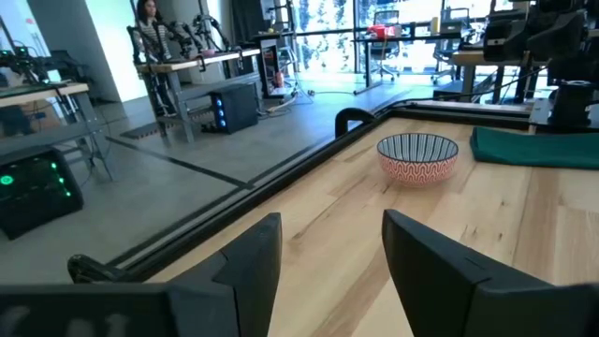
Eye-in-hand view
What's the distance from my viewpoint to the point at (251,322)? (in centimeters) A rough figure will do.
7 centimeters.
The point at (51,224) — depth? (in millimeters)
2066 millimeters.
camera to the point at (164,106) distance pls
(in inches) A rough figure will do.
136 inches.
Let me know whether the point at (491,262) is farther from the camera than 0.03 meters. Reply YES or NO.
YES.
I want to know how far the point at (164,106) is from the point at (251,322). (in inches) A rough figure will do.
151 inches.
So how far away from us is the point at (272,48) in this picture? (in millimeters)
4065 millimeters.
